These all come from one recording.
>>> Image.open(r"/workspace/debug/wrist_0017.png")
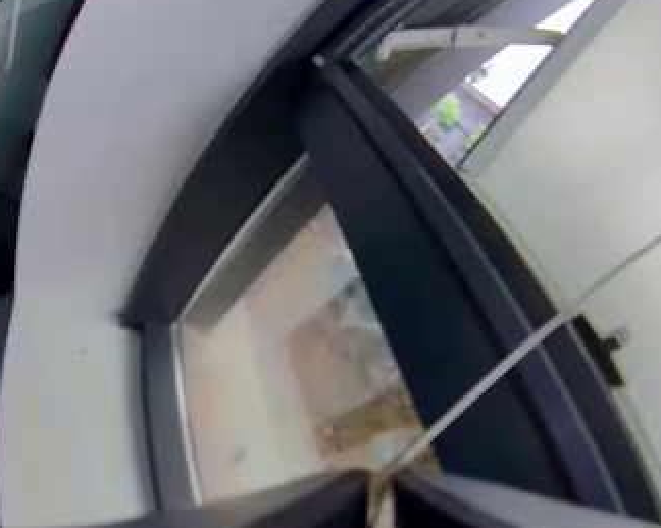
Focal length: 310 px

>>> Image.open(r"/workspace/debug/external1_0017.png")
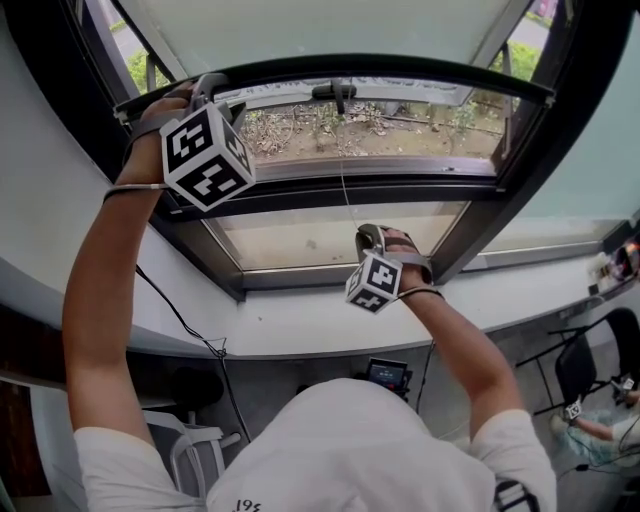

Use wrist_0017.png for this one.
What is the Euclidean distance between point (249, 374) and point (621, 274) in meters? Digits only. 0.845
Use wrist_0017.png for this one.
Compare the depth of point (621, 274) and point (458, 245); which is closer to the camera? point (458, 245)
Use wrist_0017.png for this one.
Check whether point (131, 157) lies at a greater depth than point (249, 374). No
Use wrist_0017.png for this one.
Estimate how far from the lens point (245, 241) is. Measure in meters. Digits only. 0.600
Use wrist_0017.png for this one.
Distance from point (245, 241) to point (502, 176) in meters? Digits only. 0.492
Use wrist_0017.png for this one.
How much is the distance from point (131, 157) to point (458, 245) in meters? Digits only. 0.497
